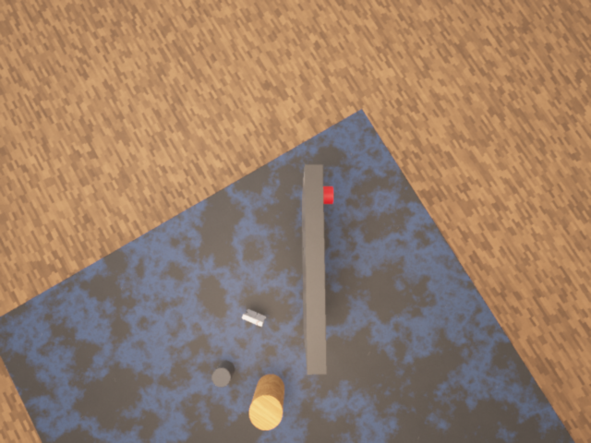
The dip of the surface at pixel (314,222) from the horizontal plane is 0°.
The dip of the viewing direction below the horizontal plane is 84°.
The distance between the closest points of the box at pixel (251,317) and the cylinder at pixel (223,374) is 8.4 centimetres.
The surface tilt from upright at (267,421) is 90°.
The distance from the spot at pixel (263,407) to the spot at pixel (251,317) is 12.3 centimetres.
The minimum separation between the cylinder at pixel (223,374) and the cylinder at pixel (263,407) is 4.2 centimetres.
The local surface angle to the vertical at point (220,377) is 90°.
